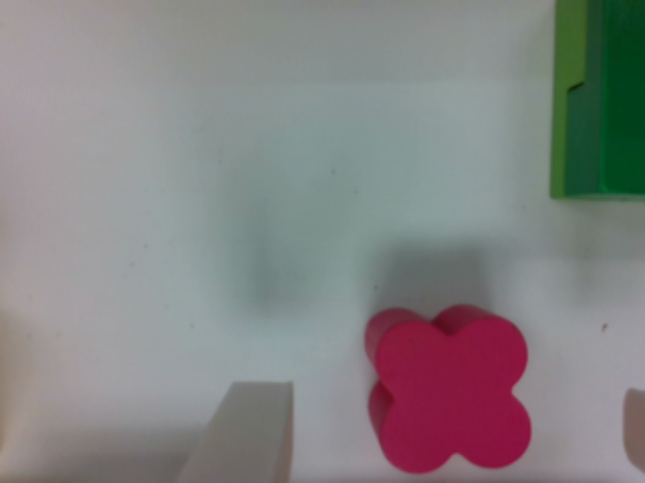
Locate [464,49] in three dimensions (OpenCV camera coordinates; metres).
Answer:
(0.041, -0.056, 0.183)

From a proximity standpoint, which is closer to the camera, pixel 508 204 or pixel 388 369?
pixel 388 369

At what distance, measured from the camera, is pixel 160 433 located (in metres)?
0.182

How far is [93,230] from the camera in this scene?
0.179 metres

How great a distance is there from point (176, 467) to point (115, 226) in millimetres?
73

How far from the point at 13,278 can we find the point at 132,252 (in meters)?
0.034

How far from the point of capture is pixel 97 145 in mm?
179

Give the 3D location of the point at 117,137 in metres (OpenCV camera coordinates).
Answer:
(-0.059, -0.029, 0.179)

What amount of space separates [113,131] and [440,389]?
0.116 metres

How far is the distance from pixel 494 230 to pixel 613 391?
6.1 centimetres

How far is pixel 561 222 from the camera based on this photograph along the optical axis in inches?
7.33

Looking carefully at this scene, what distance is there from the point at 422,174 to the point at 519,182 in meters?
0.029

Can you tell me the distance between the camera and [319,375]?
7.25 inches

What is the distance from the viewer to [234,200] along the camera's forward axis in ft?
0.594

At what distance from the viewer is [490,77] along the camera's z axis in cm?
18.4

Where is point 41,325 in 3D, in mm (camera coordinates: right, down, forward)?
(-81, 25, 180)

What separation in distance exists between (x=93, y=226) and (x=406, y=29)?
0.353 feet

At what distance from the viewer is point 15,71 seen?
177 millimetres

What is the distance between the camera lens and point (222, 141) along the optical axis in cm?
18.0

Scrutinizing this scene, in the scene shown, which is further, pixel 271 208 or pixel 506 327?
pixel 271 208
